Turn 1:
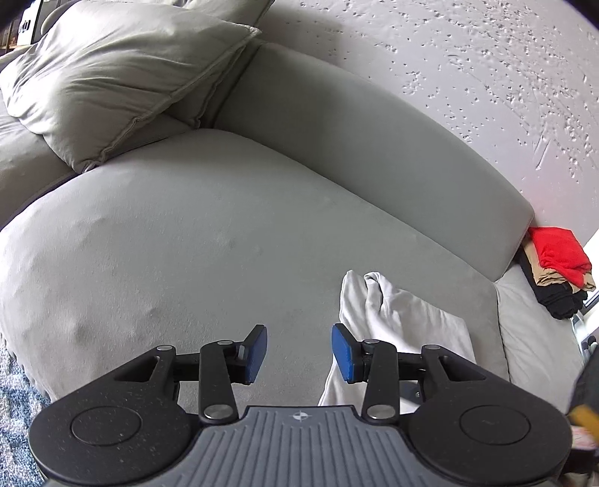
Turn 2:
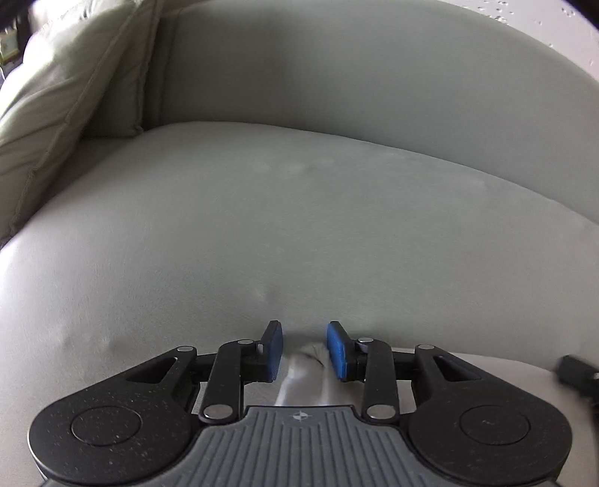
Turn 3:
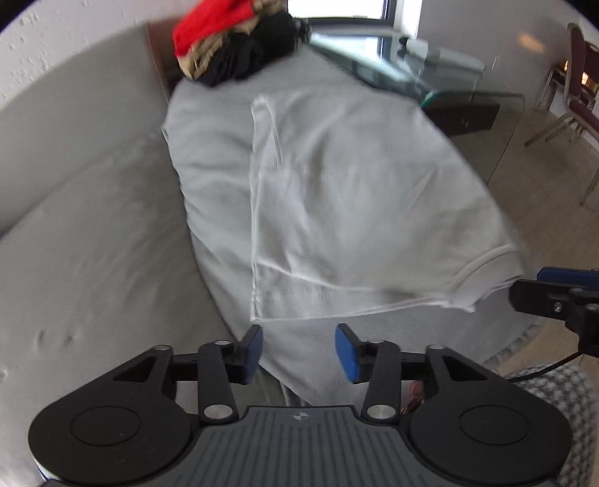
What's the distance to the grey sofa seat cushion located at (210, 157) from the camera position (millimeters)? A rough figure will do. 343mm
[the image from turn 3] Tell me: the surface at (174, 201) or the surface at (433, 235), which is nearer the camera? the surface at (433, 235)
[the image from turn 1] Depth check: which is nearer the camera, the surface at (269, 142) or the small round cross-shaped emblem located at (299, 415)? the small round cross-shaped emblem located at (299, 415)
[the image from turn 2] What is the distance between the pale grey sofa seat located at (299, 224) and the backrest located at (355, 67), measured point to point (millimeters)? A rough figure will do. 272mm
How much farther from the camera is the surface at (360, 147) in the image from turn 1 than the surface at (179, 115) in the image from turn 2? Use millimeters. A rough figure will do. 166mm
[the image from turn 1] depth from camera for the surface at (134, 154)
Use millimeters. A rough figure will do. 374mm
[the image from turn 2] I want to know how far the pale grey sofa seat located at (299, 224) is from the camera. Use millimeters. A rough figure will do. 202mm
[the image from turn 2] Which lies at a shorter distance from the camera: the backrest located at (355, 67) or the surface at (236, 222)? the surface at (236, 222)
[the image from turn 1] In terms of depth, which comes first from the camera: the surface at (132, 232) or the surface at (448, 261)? the surface at (132, 232)
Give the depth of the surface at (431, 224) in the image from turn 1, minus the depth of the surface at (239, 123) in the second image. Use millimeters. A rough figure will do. 219mm
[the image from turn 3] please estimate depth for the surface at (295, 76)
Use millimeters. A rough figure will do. 365mm
